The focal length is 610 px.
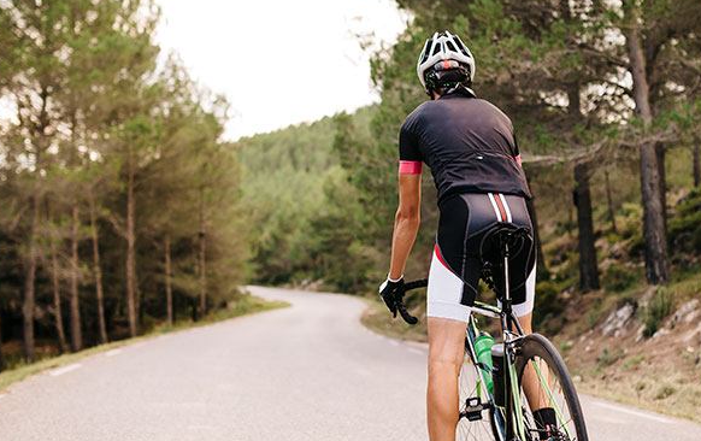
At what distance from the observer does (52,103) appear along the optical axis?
690 inches

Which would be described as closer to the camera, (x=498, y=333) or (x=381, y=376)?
(x=381, y=376)

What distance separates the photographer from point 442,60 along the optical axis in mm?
2819

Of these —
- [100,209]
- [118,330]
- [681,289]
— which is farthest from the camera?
[118,330]

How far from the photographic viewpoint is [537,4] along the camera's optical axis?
1103 cm

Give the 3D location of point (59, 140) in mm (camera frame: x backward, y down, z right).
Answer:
(-17746, -2246, -8122)

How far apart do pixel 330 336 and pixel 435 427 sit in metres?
14.3

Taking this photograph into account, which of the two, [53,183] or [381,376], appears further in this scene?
[53,183]

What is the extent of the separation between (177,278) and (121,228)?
608 centimetres

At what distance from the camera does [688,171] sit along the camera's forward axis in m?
30.4

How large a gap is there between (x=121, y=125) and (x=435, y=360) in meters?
18.4

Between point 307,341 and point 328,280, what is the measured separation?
56403mm

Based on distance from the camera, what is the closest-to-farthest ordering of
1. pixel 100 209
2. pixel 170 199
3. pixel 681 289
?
pixel 681 289 → pixel 100 209 → pixel 170 199

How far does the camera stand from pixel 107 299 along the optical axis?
31924 millimetres

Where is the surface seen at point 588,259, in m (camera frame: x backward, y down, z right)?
(-14.72, 0.97, 5.88)

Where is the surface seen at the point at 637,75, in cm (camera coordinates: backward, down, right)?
(-1068, -261, 518)

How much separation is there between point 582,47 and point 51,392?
963 cm

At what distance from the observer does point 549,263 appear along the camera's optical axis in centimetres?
2287

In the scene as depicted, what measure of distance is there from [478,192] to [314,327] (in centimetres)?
1870

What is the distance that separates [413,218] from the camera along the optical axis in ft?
9.01

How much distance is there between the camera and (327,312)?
31.6m

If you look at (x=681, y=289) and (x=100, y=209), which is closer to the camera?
(x=681, y=289)

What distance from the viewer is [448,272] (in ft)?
8.29
